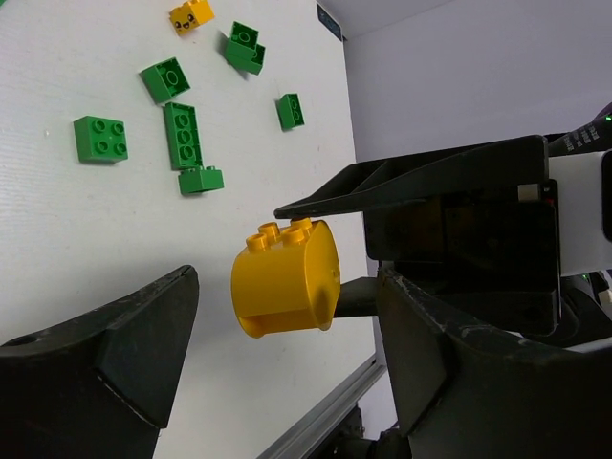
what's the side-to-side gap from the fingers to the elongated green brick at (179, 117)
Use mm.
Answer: Left by 115 mm
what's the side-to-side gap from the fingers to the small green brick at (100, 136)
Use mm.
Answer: Left by 152 mm
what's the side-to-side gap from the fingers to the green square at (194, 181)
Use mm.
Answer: Left by 99 mm
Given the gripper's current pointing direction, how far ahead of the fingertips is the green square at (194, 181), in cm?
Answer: 19.2 cm
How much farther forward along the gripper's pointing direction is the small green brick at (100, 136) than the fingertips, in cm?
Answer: 16.2 cm
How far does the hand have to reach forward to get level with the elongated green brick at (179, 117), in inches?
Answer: 9.5 in
